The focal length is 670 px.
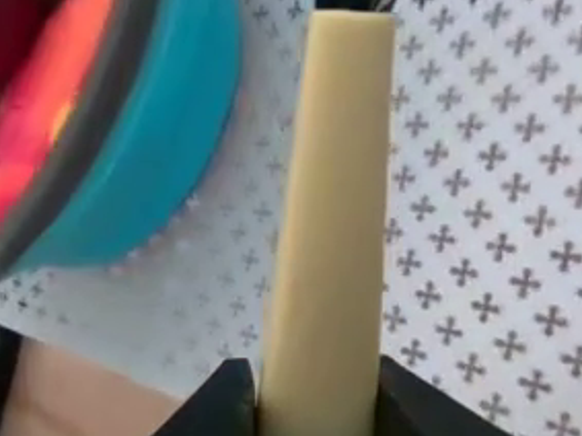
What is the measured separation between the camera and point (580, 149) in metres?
0.17

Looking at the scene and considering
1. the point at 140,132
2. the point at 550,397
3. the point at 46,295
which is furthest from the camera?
the point at 46,295

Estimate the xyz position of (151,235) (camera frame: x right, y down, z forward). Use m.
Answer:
(-0.049, 0.006, 0.229)

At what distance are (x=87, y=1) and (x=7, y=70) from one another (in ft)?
0.13

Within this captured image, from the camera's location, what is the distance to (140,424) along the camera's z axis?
0.41 meters

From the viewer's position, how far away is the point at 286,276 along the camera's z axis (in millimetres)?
94

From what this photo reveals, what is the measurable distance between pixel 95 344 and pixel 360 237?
18.5 cm

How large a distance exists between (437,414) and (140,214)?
5.89 inches

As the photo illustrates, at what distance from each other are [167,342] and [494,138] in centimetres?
12.6

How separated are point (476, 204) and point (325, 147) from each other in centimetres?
9.2

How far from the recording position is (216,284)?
0.734 ft

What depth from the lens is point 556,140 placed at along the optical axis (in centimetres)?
17.3

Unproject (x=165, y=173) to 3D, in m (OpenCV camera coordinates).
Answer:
(-0.039, -0.014, 0.205)

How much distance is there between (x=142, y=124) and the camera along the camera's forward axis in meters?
0.18

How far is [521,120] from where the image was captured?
0.18m

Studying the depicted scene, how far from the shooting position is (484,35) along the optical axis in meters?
0.19

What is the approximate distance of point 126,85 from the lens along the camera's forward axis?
0.16m

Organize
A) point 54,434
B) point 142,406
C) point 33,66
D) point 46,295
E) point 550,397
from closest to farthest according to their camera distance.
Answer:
point 550,397
point 33,66
point 46,295
point 142,406
point 54,434

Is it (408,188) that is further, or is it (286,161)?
(286,161)

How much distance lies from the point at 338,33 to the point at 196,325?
0.466ft

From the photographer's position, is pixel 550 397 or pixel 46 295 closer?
pixel 550 397

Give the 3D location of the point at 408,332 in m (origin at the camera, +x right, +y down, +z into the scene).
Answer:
(0.032, 0.031, 0.182)

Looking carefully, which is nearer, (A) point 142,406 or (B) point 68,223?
(B) point 68,223
